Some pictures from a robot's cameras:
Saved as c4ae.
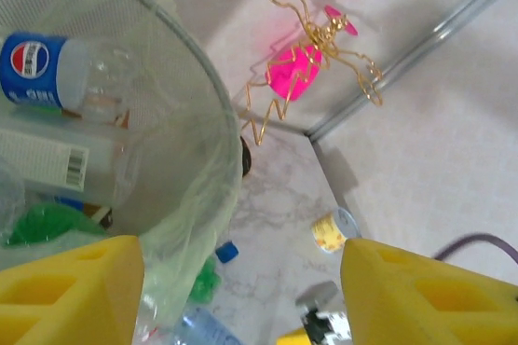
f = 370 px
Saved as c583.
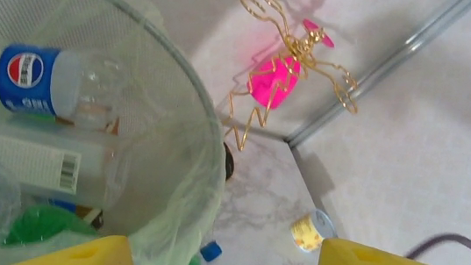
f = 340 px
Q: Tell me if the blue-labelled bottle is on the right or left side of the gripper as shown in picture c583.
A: Left.
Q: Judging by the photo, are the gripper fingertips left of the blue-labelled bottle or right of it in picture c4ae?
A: Right.
